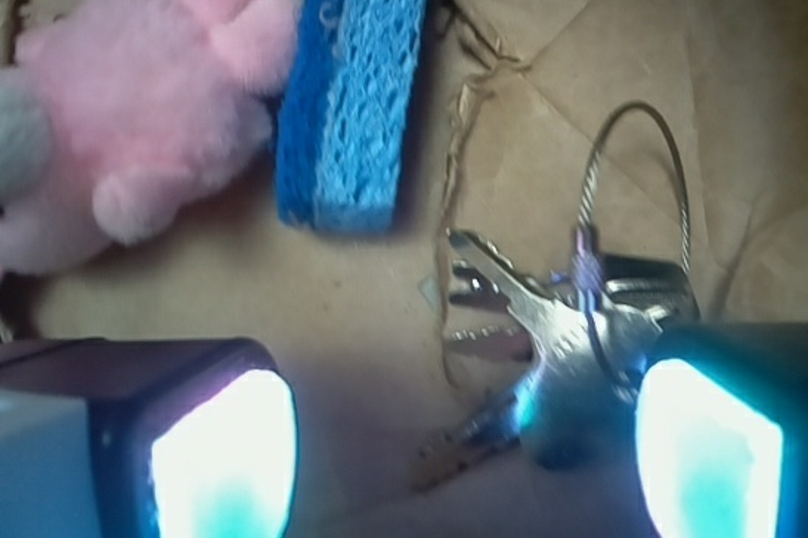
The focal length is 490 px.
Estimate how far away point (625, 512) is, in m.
0.093
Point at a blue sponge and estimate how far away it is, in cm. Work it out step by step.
Pixel: (343, 111)
Edge pixels: (300, 20), (419, 43)
Size in the image = sqrt((419 - 300)**2 + (43 - 20)**2) = 121 px
Actual size ~ 2.1 cm
Distance from the camera = focal length * actual size / size in the image = 490 * 2.1 / 121 = 8.5 cm
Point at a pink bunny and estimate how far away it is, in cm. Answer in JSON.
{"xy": [133, 114], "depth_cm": 7.8}
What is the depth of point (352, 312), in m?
0.108
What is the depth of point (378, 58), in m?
0.085
